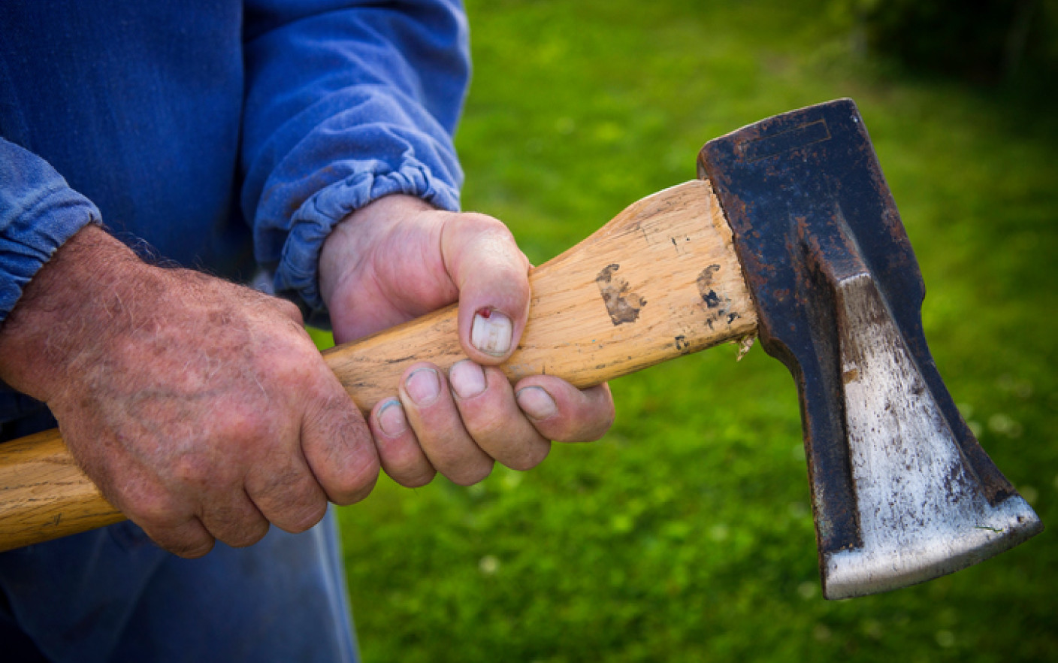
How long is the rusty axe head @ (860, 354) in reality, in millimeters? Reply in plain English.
Along its longest axis, the rusty axe head @ (860, 354) measures 206 mm.
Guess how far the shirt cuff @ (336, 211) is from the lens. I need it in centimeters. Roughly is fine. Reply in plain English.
The distance from the camera to the shirt cuff @ (336, 211) is 38 cm.
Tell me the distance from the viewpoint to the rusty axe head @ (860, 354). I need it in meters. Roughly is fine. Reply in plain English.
In camera coordinates, the rusty axe head @ (860, 354) has a depth of 0.35 m.
